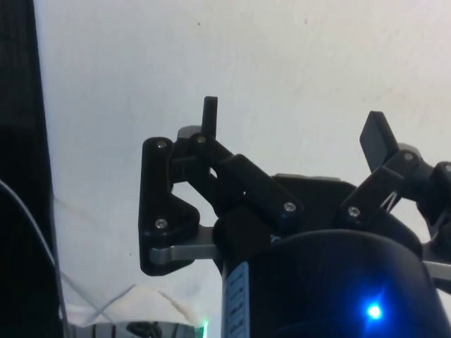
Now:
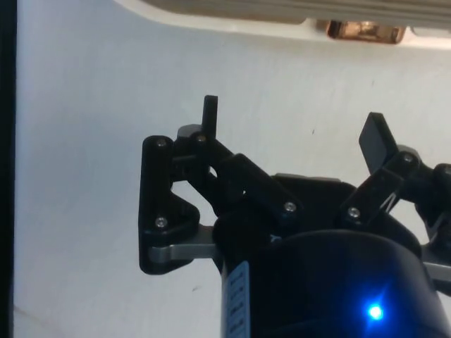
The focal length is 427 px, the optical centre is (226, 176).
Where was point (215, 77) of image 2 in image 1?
out of view
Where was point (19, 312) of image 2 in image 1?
[59, 205]
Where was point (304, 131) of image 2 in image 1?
[298, 22]
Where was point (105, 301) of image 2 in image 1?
[131, 193]
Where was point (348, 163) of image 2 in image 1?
[342, 52]
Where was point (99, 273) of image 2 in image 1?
[123, 168]
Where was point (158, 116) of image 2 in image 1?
[161, 14]
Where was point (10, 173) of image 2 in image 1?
[36, 77]
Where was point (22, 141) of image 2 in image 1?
[43, 46]
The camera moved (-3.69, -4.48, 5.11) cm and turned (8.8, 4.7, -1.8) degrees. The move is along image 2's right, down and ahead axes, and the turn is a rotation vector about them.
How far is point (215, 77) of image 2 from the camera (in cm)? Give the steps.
Same point in image 1: out of view, so can't triangulate
Depth ≈ 40.9 cm
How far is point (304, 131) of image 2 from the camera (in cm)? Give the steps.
Same point in image 1: (298, 22)
Lens distortion: small
Without the rotation = (298, 22) rotated by (-8.8, -4.7, 1.8) degrees = (264, 96)
Parallax in x = 264 − 304 = -40 px
Pixels from centre = 264 − 226 = 38 px
Depth = (focal length × move right − pixels from centre × move ahead) ÷ parallax = (427 × (-3.69) − 38 × 5.11) ÷ (-40) = (-1575.63 − 194.18) ÷ (-40) = -1769.81 ÷ (-40) = 44.2 cm
